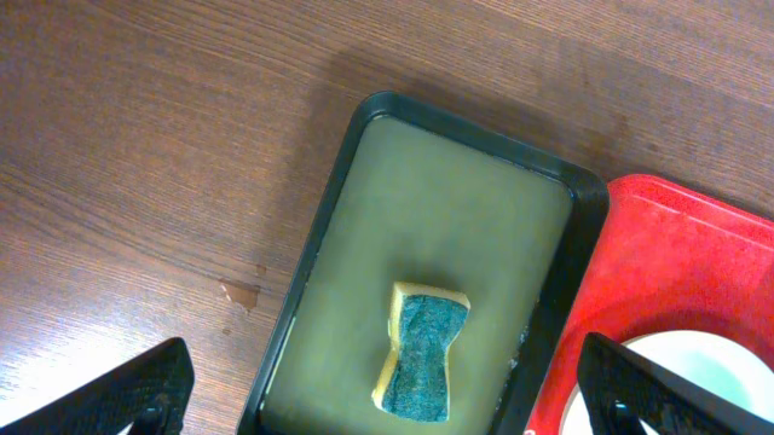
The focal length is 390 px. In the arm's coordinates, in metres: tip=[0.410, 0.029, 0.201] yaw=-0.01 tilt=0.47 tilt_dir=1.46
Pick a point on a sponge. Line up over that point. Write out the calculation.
Sponge: pixel (428, 309)
Spot straight below the gripper: (373, 264)
Error right in the picture: about 0.038 m
Error up in the picture: about -0.030 m
Picture right, in the arm's axes = (cos(yaw), sin(yaw)) = (cos(-0.01), sin(-0.01)) = (1.000, -0.010)
Picture up, in the arm's axes = (-sin(yaw), cos(yaw)) = (0.010, 1.000)
Move = error right * picture right + error up * picture up = 0.038 * (1.000, -0.010) + (-0.030) * (0.010, 1.000) = (0.038, -0.030) m
Target = tip + move = (0.410, 0.029) + (0.038, -0.030) = (0.448, -0.001) m
Distance to move = sqrt(0.038^2 + (-0.030)^2) = 0.048 m
Lined up before the move (within 0.02 m)? 0.048 >= 0.02, so no
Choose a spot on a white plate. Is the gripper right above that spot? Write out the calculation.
White plate: pixel (697, 354)
Spot straight below the gripper: (373, 264)
Error right in the picture: about 0.264 m
Error up in the picture: about -0.073 m
Picture right, in the arm's axes = (cos(yaw), sin(yaw)) = (cos(-0.01), sin(-0.01)) = (1.000, -0.010)
Picture up, in the arm's axes = (-sin(yaw), cos(yaw)) = (0.010, 1.000)
Move = error right * picture right + error up * picture up = 0.264 * (1.000, -0.010) + (-0.073) * (0.010, 1.000) = (0.263, -0.076) m
Target = tip + move = (0.410, 0.029) + (0.263, -0.076) = (0.673, -0.047) m
Distance to move = sqrt(0.263^2 + (-0.076)^2) = 0.274 m
Lined up (within 0.02 m)? 0.274 >= 0.02, so no
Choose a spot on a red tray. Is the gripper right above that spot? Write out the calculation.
Red tray: pixel (681, 271)
Spot straight below the gripper: (373, 264)
Error right in the picture: about 0.251 m
Error up in the picture: about -0.006 m
Picture right, in the arm's axes = (cos(yaw), sin(yaw)) = (cos(-0.01), sin(-0.01)) = (1.000, -0.010)
Picture up, in the arm's axes = (-sin(yaw), cos(yaw)) = (0.010, 1.000)
Move = error right * picture right + error up * picture up = 0.251 * (1.000, -0.010) + (-0.006) * (0.010, 1.000) = (0.251, -0.009) m
Target = tip + move = (0.410, 0.029) + (0.251, -0.009) = (0.661, 0.020) m
Distance to move = sqrt(0.251^2 + (-0.009)^2) = 0.251 m
Lined up (within 0.02 m)? 0.251 >= 0.02, so no
